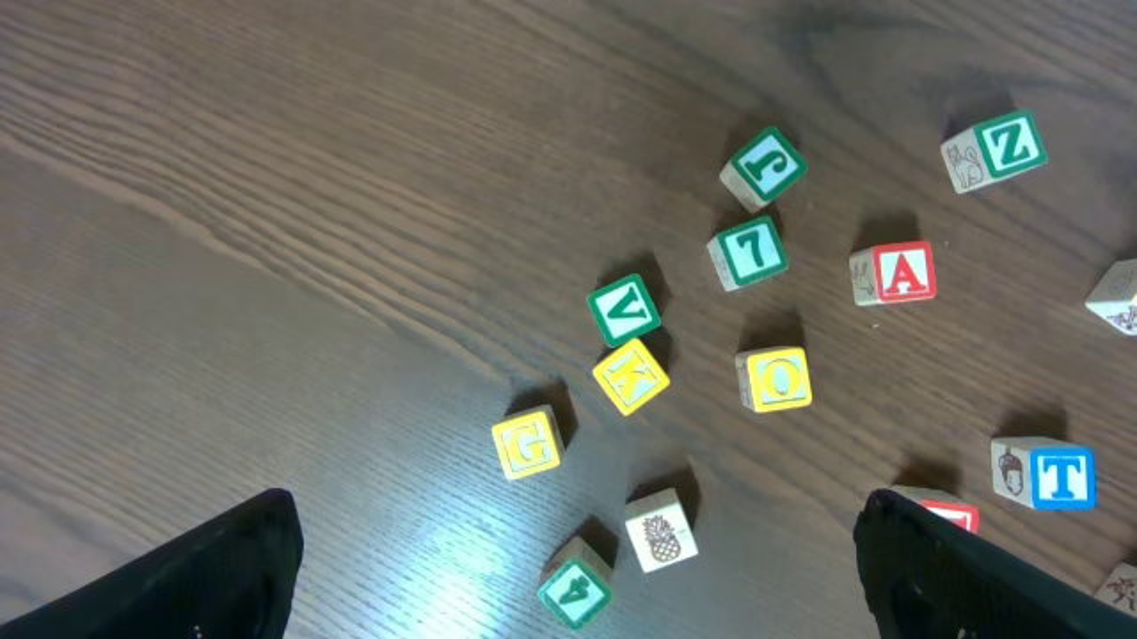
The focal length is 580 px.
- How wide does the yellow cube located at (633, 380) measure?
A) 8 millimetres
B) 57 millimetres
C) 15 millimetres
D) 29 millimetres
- D
